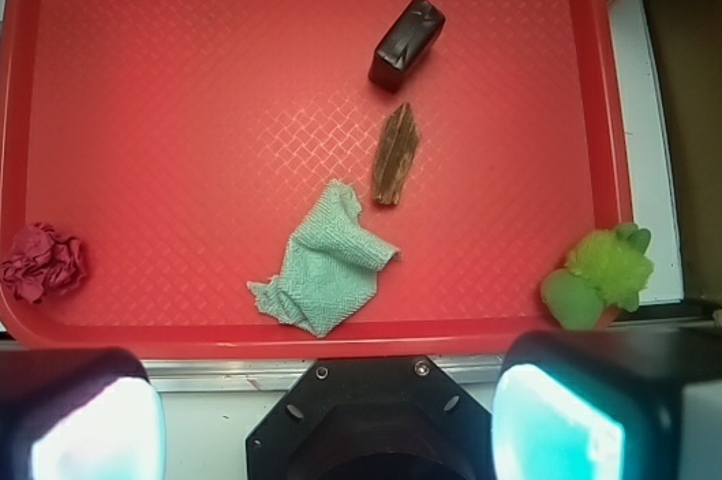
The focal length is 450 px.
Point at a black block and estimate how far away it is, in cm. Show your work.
Position in the image: (407, 41)
Edges: (375, 85), (433, 5)
Size in pixels = sqrt((433 - 375)**2 + (85 - 5)**2) = 99 px
Physical size ~ 5.7 cm
Depth = focal length * physical size / size in pixels = 450 * 5.7 / 99 = 25.9 cm
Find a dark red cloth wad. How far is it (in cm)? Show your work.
Position in the image: (40, 262)
Edges: (26, 302), (61, 232)
Size in pixels = sqrt((61 - 26)**2 + (302 - 232)**2) = 78 px
Physical size ~ 4.7 cm
Depth = focal length * physical size / size in pixels = 450 * 4.7 / 78 = 27.1 cm
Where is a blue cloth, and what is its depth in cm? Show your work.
Position in the image: (332, 259)
Edges: (284, 324), (361, 228)
Size in pixels = sqrt((361 - 284)**2 + (324 - 228)**2) = 123 px
Physical size ~ 7.4 cm
Depth = focal length * physical size / size in pixels = 450 * 7.4 / 123 = 27.1 cm
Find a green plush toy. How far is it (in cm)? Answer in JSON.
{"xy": [599, 276], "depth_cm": 24.7}
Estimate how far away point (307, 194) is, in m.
0.290
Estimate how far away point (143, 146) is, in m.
0.295
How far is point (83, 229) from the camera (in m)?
0.291
